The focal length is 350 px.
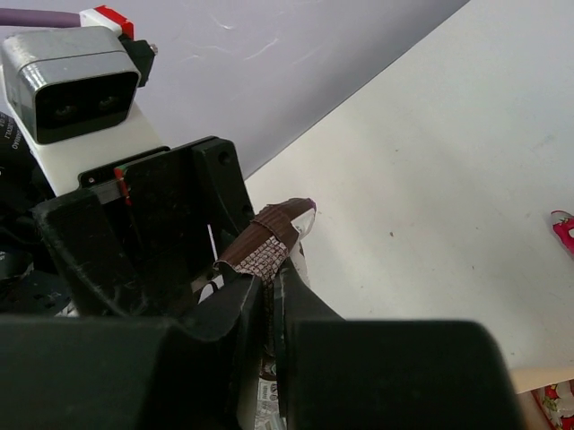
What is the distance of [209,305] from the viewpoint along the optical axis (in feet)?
0.288

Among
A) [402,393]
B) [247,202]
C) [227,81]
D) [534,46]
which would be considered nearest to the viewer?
[402,393]

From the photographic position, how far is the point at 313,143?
0.597 meters

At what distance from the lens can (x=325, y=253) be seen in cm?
51.0

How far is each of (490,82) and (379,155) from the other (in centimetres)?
16.9

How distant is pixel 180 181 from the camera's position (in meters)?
0.189

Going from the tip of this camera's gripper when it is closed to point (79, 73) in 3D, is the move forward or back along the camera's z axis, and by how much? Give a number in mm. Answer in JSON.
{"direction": "back", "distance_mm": 18}

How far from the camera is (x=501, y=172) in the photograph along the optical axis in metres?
0.416

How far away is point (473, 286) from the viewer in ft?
1.283

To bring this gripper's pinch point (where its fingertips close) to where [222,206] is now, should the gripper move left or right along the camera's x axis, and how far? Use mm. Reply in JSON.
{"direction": "left", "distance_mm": 28}

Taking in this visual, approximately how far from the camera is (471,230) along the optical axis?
16.23 inches

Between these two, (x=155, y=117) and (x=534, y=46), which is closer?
(x=534, y=46)

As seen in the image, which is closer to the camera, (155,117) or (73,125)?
(73,125)

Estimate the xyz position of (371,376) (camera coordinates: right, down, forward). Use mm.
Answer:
(7, 13, 30)

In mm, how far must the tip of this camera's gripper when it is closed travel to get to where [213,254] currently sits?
82

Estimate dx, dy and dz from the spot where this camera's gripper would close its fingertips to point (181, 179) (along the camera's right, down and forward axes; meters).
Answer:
(-0.051, -0.038, 0.039)

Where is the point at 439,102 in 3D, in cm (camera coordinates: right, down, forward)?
(21.5, -16.7, 49.4)

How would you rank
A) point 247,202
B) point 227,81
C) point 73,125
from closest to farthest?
point 73,125 < point 247,202 < point 227,81

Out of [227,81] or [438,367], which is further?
[227,81]

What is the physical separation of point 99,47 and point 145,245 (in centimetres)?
9.4

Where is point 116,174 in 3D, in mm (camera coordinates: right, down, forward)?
(-83, -22, 169)

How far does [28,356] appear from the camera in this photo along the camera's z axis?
0.101ft

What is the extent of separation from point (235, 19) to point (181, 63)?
0.098 metres

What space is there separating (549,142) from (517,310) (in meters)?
0.197

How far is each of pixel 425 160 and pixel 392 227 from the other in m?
0.102

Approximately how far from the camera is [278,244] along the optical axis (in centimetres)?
13.0

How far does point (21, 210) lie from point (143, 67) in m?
0.112
